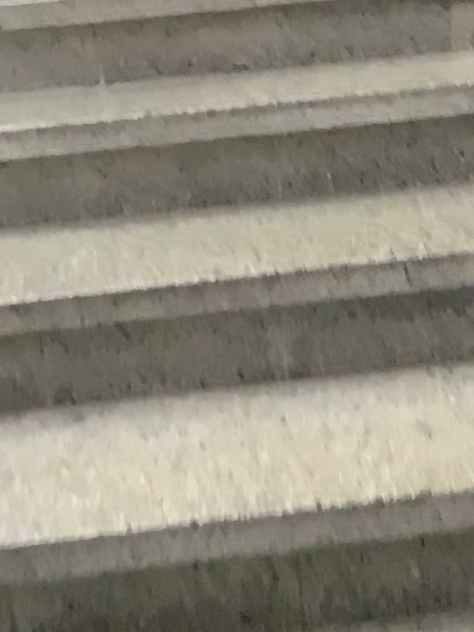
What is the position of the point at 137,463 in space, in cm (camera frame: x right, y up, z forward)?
(-11, -17, 146)

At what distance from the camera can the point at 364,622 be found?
136cm

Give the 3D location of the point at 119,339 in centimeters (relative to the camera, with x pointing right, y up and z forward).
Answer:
(-15, -3, 157)

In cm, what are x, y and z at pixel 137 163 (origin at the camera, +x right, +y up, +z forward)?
(-15, 23, 182)

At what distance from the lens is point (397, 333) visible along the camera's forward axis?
1549 mm

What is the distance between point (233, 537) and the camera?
4.28ft

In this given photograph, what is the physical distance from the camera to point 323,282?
1534 mm

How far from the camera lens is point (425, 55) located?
6.26ft

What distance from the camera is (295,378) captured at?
62.8 inches

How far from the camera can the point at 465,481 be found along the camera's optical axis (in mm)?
1303

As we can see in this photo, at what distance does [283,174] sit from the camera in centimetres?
181

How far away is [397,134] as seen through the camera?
1786 mm
